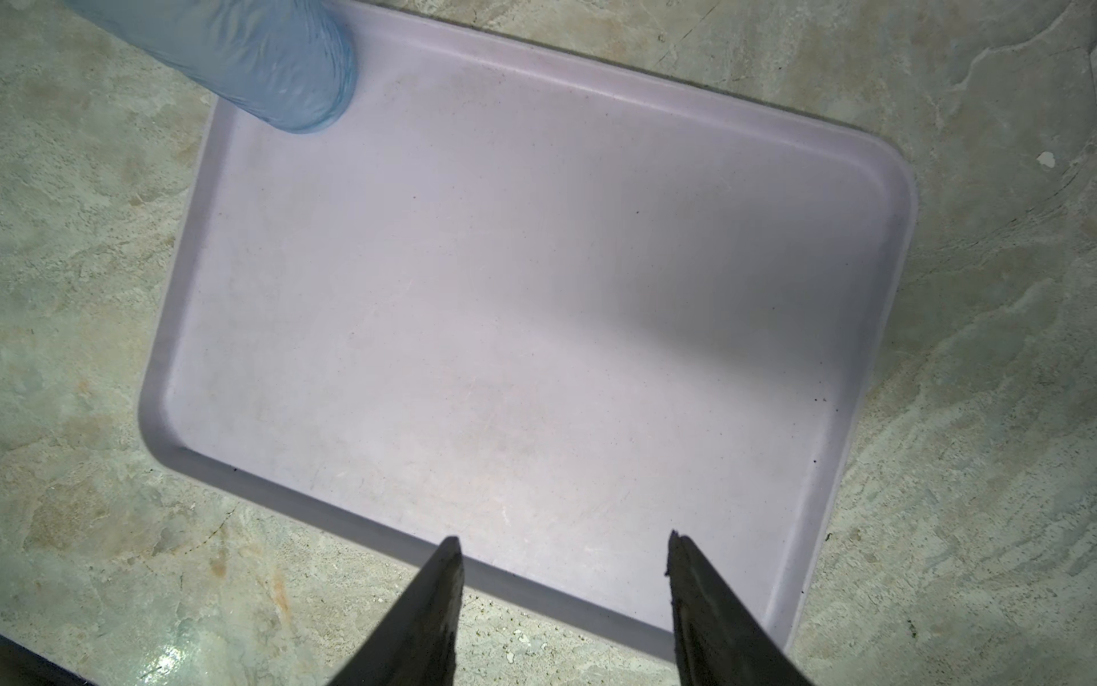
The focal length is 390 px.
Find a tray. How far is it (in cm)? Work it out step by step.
Pixel: (523, 315)
Endpoints: (182, 228), (854, 421)
Span in pixels = √((854 − 182)² + (421 − 228)²) = 699 px
Real span ≈ 39.1 cm
Depth = focal length × real span / span in pixels = 390 × 39.1 / 699 = 21.8 cm
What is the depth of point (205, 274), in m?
0.233
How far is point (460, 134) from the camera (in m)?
0.219
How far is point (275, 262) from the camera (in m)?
0.228
